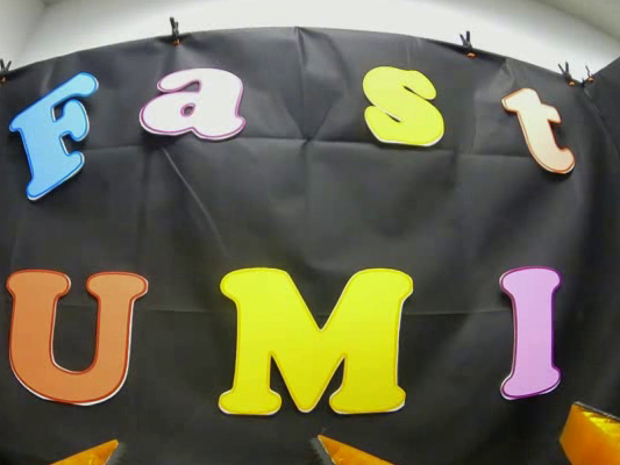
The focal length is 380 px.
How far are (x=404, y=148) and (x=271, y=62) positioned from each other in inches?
16.07

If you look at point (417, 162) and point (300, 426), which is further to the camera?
point (417, 162)

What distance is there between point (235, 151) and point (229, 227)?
0.631ft

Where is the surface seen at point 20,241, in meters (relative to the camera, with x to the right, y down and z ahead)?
(-0.629, -0.004, 0.632)

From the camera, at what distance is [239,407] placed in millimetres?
562

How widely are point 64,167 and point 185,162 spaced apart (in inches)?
11.77

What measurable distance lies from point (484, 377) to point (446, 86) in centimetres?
74.5

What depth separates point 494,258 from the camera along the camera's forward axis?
27.31 inches

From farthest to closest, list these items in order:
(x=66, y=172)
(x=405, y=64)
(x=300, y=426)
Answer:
(x=405, y=64) > (x=66, y=172) > (x=300, y=426)

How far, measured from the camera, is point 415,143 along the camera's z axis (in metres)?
0.756

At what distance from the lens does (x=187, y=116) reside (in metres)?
0.767

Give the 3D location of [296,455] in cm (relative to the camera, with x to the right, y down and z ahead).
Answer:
(-0.4, 44.1, 54.3)

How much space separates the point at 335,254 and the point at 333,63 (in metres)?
0.559

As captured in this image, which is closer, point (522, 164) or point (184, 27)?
point (522, 164)

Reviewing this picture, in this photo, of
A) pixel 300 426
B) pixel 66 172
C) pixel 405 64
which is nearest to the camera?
pixel 300 426

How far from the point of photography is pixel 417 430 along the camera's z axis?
1.908 ft

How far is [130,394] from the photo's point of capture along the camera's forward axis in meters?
0.538

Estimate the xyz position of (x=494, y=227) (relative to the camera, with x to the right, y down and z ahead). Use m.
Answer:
(0.391, -0.027, 0.709)

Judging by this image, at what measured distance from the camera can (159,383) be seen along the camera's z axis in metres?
0.558

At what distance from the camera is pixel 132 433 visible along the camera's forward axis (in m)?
0.510

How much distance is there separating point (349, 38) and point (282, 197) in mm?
573

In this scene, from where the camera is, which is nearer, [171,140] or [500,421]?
[500,421]

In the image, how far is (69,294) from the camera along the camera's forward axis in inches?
23.47
